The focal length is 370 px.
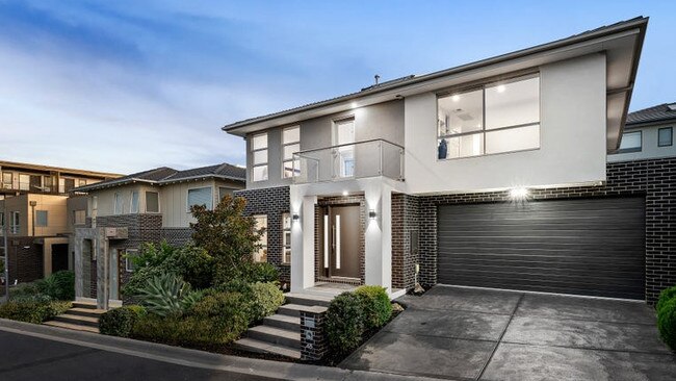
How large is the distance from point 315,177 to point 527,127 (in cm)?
657

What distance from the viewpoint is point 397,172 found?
1105cm

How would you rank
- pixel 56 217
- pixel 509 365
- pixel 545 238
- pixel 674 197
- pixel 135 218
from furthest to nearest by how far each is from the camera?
pixel 56 217 → pixel 135 218 → pixel 545 238 → pixel 674 197 → pixel 509 365

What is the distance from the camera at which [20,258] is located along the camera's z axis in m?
28.7

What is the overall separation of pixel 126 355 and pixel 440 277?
8.54 metres

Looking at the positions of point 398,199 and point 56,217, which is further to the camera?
point 56,217

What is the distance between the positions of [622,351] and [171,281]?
1037cm

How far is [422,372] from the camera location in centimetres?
610

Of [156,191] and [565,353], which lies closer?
[565,353]

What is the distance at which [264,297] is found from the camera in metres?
9.40

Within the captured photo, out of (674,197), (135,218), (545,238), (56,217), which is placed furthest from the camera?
(56,217)

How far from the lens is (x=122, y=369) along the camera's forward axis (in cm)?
714

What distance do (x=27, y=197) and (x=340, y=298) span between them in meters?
32.8

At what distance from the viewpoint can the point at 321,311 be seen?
24.1 ft

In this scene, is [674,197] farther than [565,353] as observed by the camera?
Yes

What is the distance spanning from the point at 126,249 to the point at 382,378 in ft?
61.7

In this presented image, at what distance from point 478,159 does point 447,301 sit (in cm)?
380

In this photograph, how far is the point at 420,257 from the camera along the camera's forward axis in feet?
37.6

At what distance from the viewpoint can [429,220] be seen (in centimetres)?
1143

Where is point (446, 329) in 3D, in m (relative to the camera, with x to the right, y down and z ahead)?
(2.28, 2.92, 7.82)

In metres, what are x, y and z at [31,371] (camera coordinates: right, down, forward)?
(-5.96, 3.51, 7.24)

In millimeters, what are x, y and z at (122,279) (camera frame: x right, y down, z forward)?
(-12101, 4986, 20875)

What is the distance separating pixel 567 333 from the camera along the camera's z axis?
7.21 metres
